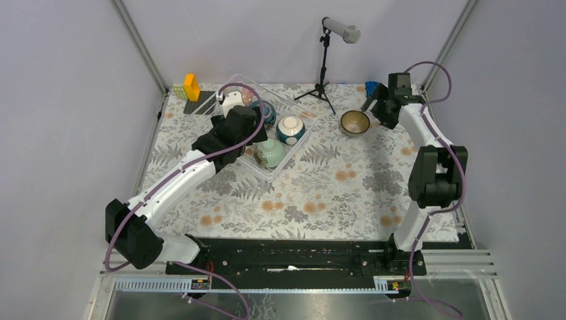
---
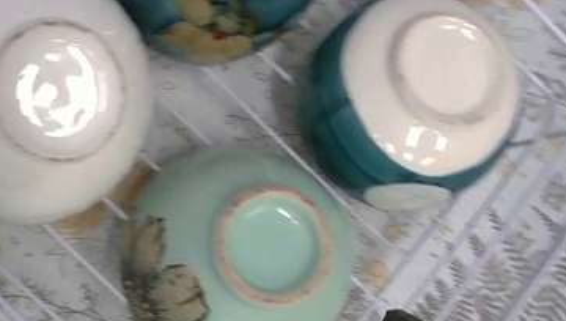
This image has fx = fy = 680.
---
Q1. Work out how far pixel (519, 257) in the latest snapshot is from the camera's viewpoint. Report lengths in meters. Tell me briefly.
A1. Approximately 0.427m.

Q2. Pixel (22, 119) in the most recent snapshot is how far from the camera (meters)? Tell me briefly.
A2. 0.247m, roughly.

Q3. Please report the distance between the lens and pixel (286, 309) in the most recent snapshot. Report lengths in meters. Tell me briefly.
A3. Roughly 0.287m from the viewpoint.

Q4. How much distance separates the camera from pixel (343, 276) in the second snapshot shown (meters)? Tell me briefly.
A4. Roughly 0.312m from the viewpoint.

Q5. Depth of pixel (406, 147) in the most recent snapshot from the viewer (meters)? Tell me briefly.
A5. About 0.329m.

